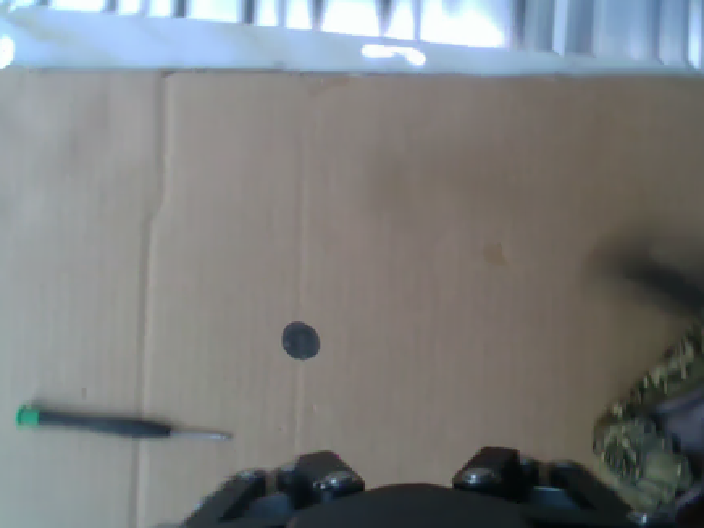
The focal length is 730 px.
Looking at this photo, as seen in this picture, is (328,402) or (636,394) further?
(328,402)

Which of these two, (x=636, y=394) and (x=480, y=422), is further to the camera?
(x=480, y=422)

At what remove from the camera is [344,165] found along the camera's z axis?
422 mm

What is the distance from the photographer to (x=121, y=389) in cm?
43.0

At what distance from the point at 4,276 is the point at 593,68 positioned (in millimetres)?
358

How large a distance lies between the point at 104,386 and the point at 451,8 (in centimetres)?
29.6

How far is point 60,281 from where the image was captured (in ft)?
1.420

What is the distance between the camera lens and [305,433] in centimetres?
42.1

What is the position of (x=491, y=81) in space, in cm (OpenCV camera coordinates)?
(8.1, -10.6, 41.7)

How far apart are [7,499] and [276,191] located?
23.0 centimetres

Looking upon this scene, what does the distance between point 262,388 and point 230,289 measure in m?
0.059

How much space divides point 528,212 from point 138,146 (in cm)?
22.7

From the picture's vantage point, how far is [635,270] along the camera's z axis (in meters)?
0.407

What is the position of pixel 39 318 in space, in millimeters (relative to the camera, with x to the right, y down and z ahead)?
(-175, 31, 433)

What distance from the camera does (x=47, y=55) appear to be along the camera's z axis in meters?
0.440

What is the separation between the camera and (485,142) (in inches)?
16.36

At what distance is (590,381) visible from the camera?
40.8 cm

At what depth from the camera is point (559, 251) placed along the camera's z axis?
41.0cm

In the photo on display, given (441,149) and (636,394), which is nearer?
(636,394)

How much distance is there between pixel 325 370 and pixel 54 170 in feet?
0.628

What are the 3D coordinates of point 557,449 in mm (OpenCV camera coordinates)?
(117, 106, 409)
